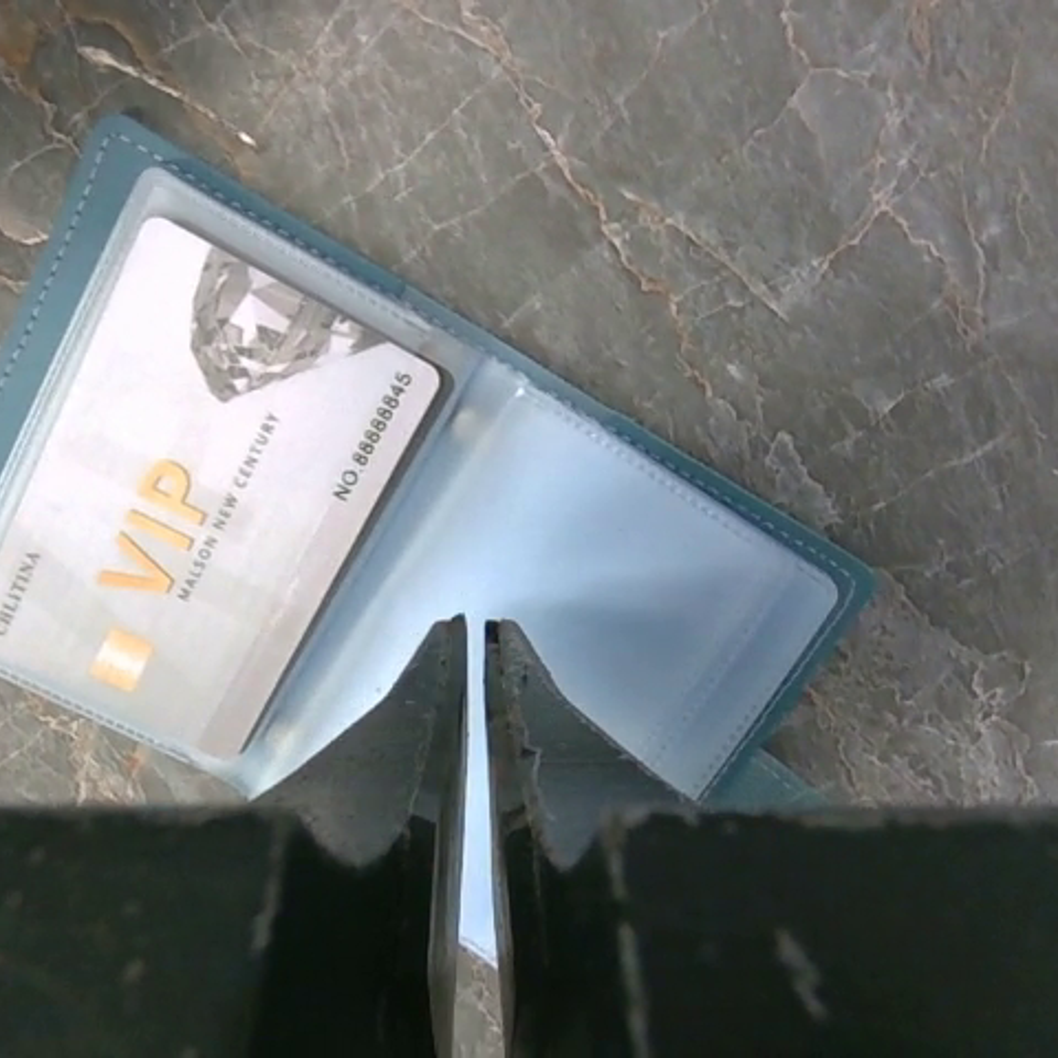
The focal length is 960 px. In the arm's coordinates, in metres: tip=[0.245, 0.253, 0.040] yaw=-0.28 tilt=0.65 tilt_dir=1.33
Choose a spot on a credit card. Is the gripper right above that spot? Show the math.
Credit card: at (232, 408)
Spot straight below the gripper: (479, 594)
Gap right in the picture ≈ -0.041 m
Gap up in the picture ≈ 0.034 m
Picture right, in the arm's axes = (cos(yaw), sin(yaw)) = (cos(-0.28), sin(-0.28)) = (0.961, -0.276)
Picture up, in the arm's axes = (-sin(yaw), cos(yaw)) = (0.276, 0.961)
Move = gap right × picture right + gap up × picture up = -0.041 × (0.961, -0.276) + 0.034 × (0.276, 0.961) = (-0.030, 0.044) m
New position = tip + move = (0.245, 0.253) + (-0.030, 0.044) = (0.215, 0.297) m
Length of the move = √((-0.030)² + 0.044²) = 0.053 m
Lined up (within 0.02 m)? 0.053 ≥ 0.02, so no
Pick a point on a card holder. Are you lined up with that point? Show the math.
Card holder: at (549, 523)
Spot straight below the gripper: (479, 594)
Gap right in the picture ≈ 0.013 m
Gap up in the picture ≈ 0.014 m
Picture right, in the arm's axes = (cos(yaw), sin(yaw)) = (cos(-0.28), sin(-0.28)) = (0.961, -0.276)
Picture up, in the arm's axes = (-sin(yaw), cos(yaw)) = (0.276, 0.961)
Move = gap right × picture right + gap up × picture up = 0.013 × (0.961, -0.276) + 0.014 × (0.276, 0.961) = (0.016, 0.010) m
New position = tip + move = (0.245, 0.253) + (0.016, 0.010) = (0.261, 0.263) m
Length of the move = √(0.016² + 0.010²) = 0.019 m
Lined up (within 0.02 m)? 0.019 < 0.02, so yes
